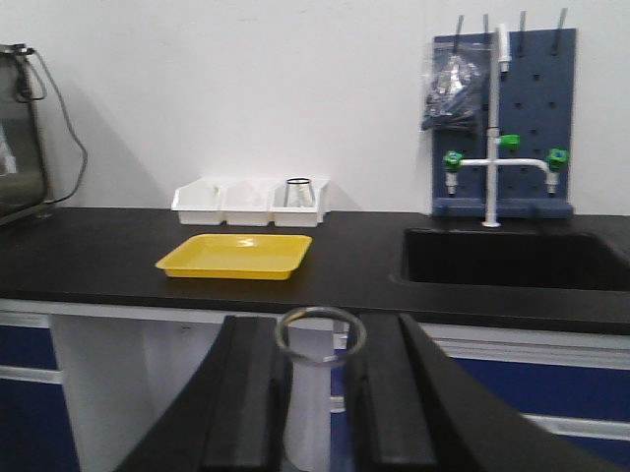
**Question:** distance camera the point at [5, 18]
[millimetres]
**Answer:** 1719 millimetres.

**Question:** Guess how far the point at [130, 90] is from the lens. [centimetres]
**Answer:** 171.2 centimetres.

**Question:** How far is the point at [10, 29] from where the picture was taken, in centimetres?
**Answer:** 172.7 centimetres.

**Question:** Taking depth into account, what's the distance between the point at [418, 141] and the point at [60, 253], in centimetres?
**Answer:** 111.8 centimetres.

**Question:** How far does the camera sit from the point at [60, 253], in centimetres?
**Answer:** 134.5 centimetres.

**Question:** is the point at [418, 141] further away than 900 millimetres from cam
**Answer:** Yes.

